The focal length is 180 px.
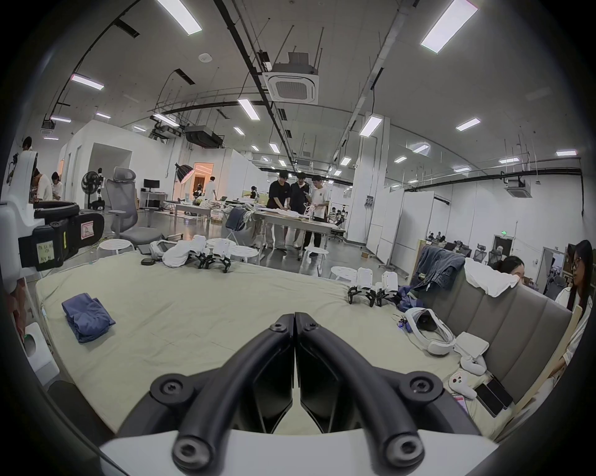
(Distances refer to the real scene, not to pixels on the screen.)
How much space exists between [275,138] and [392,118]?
4.91 metres

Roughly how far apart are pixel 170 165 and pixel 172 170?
281 millimetres

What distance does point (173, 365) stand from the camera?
298 millimetres

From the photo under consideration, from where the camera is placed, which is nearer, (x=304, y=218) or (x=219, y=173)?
(x=304, y=218)

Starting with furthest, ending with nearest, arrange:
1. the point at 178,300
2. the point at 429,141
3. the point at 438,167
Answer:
the point at 438,167 → the point at 429,141 → the point at 178,300

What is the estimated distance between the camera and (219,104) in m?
3.93

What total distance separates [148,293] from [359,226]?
6.16 m

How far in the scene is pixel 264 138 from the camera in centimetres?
698.8

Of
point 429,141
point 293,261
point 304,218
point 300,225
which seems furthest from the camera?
point 429,141

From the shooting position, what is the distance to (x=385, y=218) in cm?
430.8

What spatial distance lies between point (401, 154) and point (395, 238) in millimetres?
5051

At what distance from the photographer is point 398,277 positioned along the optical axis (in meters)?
3.10

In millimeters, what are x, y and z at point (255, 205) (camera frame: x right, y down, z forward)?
(-717, -559, 2913)

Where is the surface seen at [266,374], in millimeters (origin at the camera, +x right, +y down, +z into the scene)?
(-14, 62, 64)

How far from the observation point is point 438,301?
739 mm

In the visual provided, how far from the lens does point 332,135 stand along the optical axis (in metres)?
6.75

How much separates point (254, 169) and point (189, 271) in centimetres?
744.4

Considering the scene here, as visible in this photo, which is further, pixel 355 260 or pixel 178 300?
pixel 355 260

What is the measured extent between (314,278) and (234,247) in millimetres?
847

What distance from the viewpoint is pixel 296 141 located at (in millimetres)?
7443

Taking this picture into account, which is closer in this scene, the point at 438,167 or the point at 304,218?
the point at 304,218

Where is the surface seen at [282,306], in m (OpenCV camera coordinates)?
(-0.067, 0.302, 0.737)

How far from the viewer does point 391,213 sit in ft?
13.02
